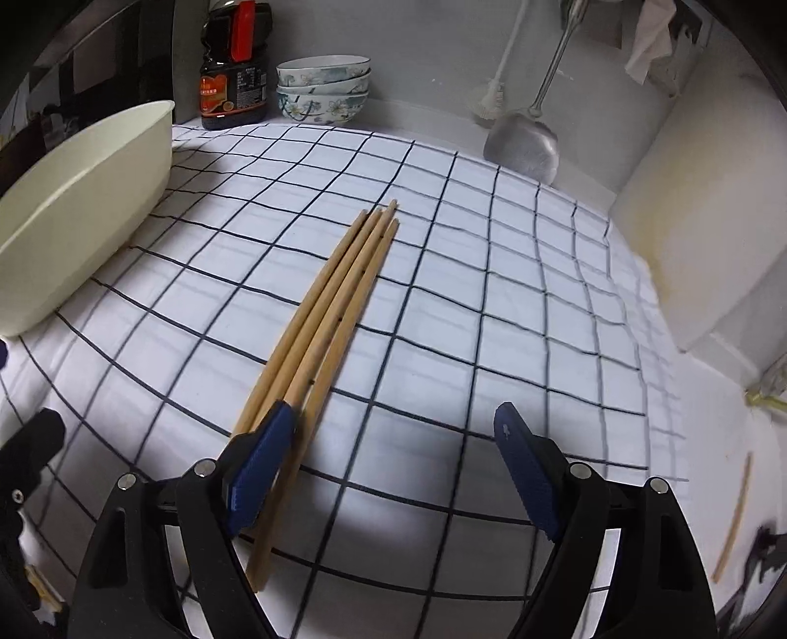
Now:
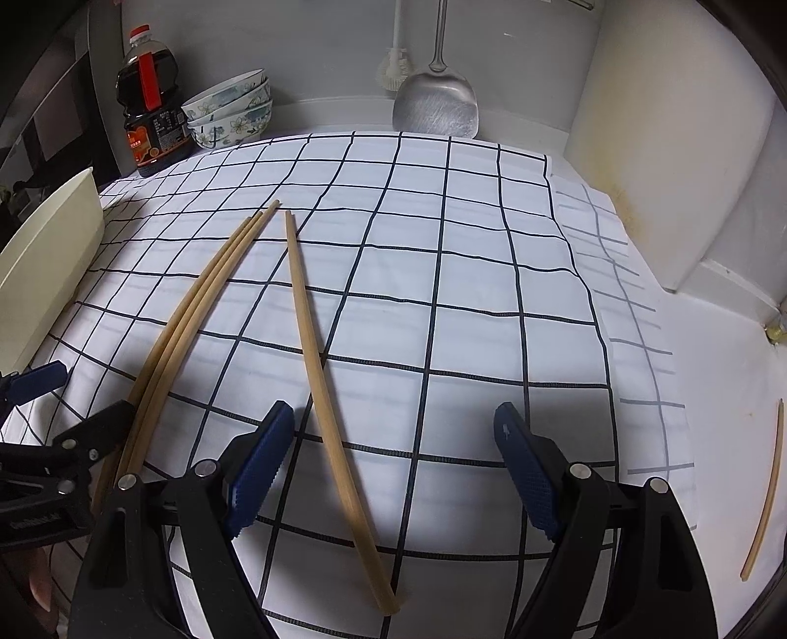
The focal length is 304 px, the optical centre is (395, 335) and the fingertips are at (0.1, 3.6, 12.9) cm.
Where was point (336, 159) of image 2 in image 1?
[442, 175]
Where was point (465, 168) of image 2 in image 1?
[549, 215]
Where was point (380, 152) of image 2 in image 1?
[481, 180]
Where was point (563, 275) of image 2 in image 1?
[622, 328]
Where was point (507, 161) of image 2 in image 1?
[580, 217]
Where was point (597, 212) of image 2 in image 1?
[639, 276]
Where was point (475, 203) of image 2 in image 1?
[558, 250]
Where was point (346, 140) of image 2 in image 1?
[449, 158]
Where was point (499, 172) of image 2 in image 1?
[573, 225]
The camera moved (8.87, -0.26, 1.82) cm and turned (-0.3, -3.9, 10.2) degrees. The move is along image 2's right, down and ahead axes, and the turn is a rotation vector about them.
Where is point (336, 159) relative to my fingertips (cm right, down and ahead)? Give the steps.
In image 1: (442, 175)
Lens distortion: too large to triangulate
Estimated depth ≈ 24.3 cm
Right of the camera ≈ -5.4 cm
Down from the camera ≈ -16.3 cm
From the fingertips = (right, down, depth) - fingertips = (-5.4, -16.3, 24.3) - (0.1, 3.6, 12.9) = (-5.5, -19.9, 11.4) cm
Is that point where the fingertips would close? no
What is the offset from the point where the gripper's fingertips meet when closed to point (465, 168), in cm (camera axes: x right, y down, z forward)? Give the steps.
In image 1: (549, 215)
Lens distortion: too large to triangulate
Estimated depth ≈ 23.5 cm
Right of the camera ≈ 6.3 cm
Down from the camera ≈ -14.9 cm
From the fingertips = (right, down, depth) - fingertips = (6.3, -14.9, 23.5) - (0.1, 3.6, 12.9) = (6.2, -18.5, 10.6) cm
Is that point where the fingertips would close? no
